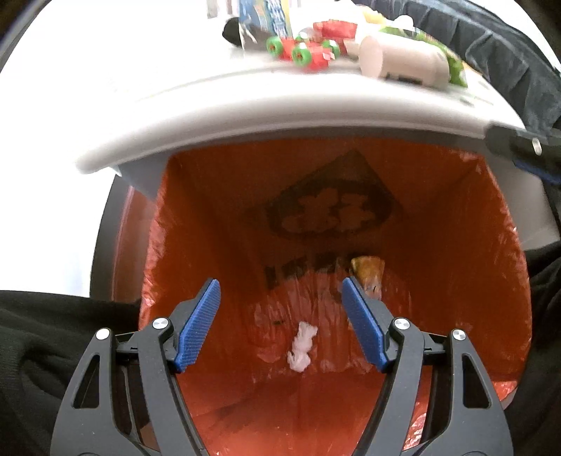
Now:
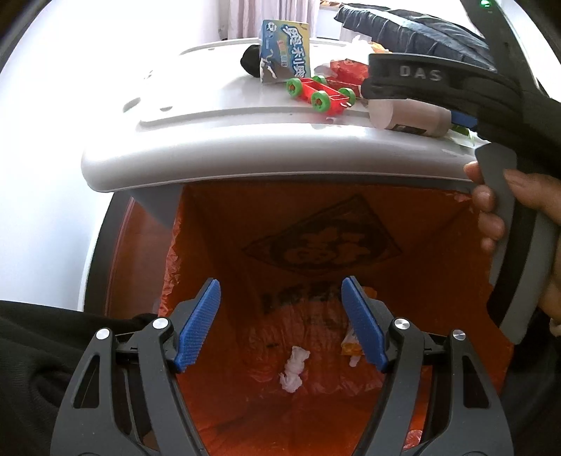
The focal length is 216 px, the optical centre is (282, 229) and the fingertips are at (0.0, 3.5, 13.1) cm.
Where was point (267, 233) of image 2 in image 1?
[261, 199]
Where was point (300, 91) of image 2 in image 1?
[281, 50]
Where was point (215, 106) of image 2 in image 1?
[197, 76]
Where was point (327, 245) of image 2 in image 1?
[327, 210]
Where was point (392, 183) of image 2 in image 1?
[392, 137]
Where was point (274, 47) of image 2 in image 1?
[251, 13]
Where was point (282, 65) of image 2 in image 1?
[261, 29]
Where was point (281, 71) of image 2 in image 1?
[262, 35]
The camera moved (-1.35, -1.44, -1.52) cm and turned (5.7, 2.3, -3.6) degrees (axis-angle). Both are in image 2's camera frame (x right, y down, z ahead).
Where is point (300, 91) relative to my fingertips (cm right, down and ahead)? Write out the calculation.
Match in image 1: (281, 50)
Lens distortion: large, but it has little effect on this depth
Without the rotation = (281, 50) rotated by (-5.7, -2.3, 3.6) degrees = (283, 84)
Disparity in x = 283 - 300 = -17 px
Pixels from centre = 283 - 282 = 1 px
Depth = (focal length * move right - pixels from centre * move ahead) / disparity = (216 * (-1.35) - 1 * (-1.52)) / (-17) = (-291.6 - (-1.52)) / (-17) = -290.08 / (-17) = 17.1 cm
Right of the camera ≈ 1.7 cm
Down from the camera ≈ -12.7 cm
From the fingertips = (right, down, depth) - fingertips = (1.7, -12.7, 17.1) - (0.0, 3.5, 13.1) = (1.7, -16.2, 4.0) cm
Between the fingers? no
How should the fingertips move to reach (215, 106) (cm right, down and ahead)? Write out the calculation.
Match in image 1: (197, 76)
Lens distortion: too large to triangulate
Depth ≈ 18.1 cm
Right of the camera ≈ -6.6 cm
Down from the camera ≈ -12.1 cm
From the fingertips = (right, down, depth) - fingertips = (-6.6, -12.1, 18.1) - (0.0, 3.5, 13.1) = (-6.6, -15.6, 5.0) cm
Between the fingers? no
